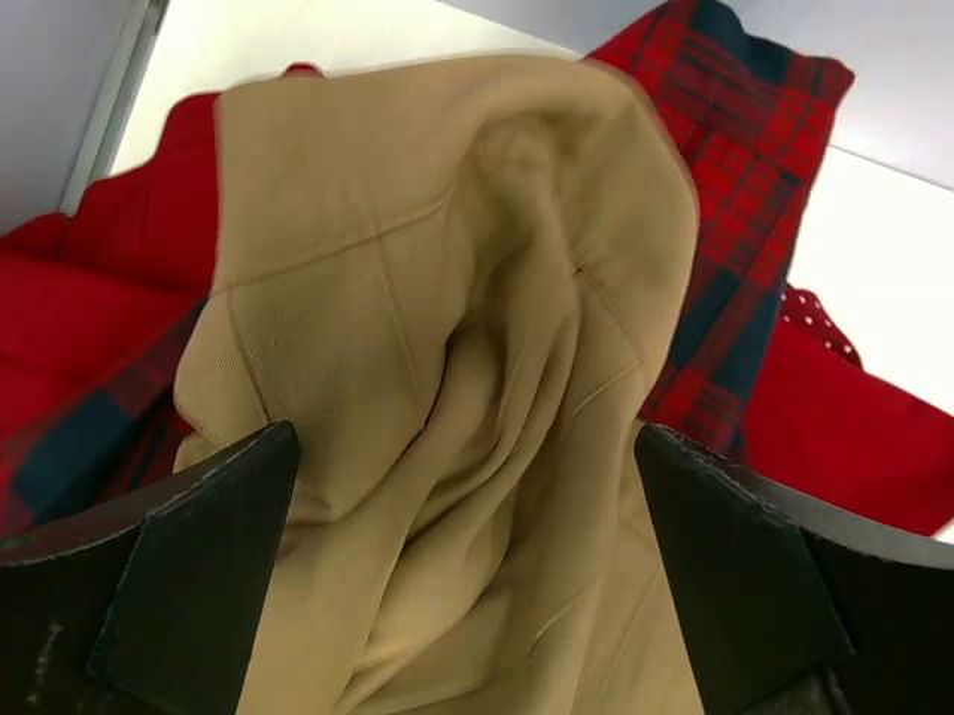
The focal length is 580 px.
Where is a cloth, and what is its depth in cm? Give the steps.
Location: (458, 237)
Edge pixels: (176, 389), (650, 385)
Apparent span = sqrt((650 - 176)^2 + (389 - 385)^2) = 474 px
Actual span ≈ 12.6 cm
Depth = focal length * actual span / apparent span = 580 * 12.6 / 474 = 15.4 cm
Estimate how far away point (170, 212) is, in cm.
25.1
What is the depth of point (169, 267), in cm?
24.3
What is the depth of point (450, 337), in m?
0.167
